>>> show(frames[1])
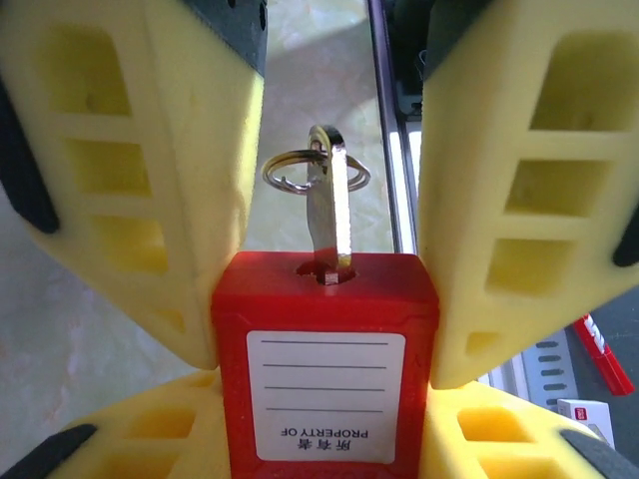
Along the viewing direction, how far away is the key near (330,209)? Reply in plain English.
Maybe 69mm.
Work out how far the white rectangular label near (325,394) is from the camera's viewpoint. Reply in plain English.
68mm, roughly.
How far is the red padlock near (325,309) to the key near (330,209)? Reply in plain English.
I get 17mm.
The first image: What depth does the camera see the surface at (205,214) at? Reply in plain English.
About 61mm from the camera.
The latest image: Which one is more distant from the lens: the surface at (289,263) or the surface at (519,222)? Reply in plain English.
The more distant is the surface at (289,263).
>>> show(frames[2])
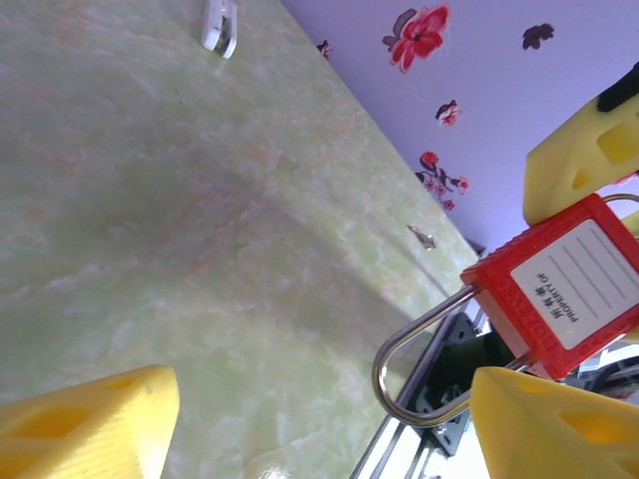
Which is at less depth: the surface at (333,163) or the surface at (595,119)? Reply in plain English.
The surface at (595,119) sits closer.
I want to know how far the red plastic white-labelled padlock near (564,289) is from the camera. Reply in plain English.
It's about 112mm away.
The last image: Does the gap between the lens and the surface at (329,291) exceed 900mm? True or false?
false
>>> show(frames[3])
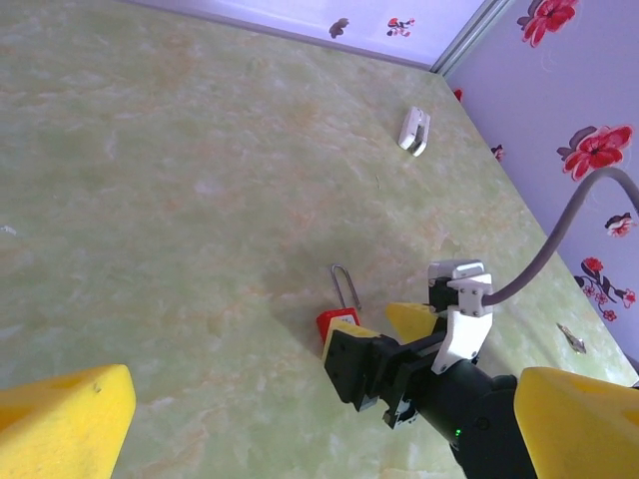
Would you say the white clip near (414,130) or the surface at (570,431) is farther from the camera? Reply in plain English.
The white clip near (414,130) is deeper.
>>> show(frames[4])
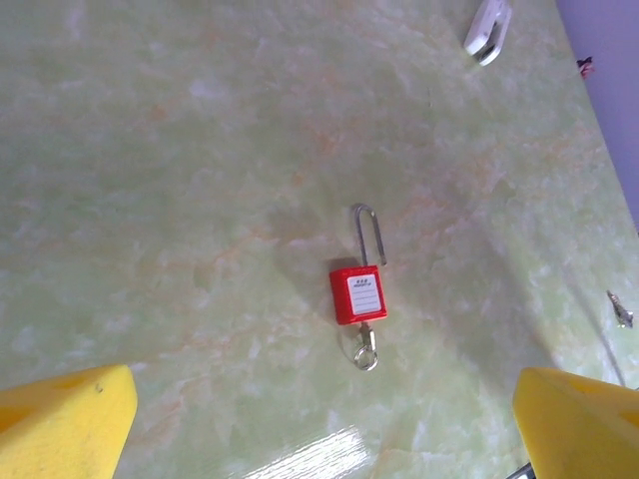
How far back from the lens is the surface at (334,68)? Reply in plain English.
That's 395mm.
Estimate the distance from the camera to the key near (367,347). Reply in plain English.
Close to 335mm.
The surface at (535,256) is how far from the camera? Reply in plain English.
It's about 470mm away.
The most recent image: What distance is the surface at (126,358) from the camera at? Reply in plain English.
Around 254mm.
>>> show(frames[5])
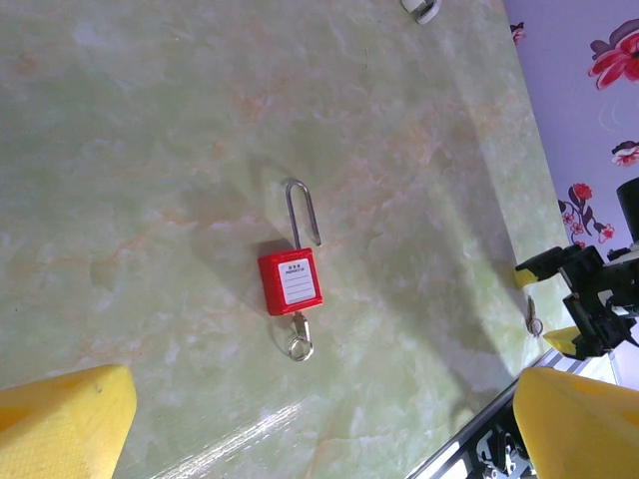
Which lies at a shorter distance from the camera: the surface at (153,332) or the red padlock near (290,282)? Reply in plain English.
the surface at (153,332)
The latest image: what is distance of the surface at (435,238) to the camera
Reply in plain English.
Somewhere near 429mm.
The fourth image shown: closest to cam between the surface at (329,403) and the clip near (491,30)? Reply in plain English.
The surface at (329,403), by the look of it.
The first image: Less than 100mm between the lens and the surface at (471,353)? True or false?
true
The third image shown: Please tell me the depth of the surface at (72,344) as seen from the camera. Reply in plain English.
Roughly 296mm.
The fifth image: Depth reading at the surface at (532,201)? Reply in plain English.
About 578mm from the camera.
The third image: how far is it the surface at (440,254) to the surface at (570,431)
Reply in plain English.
I'd say 499mm.
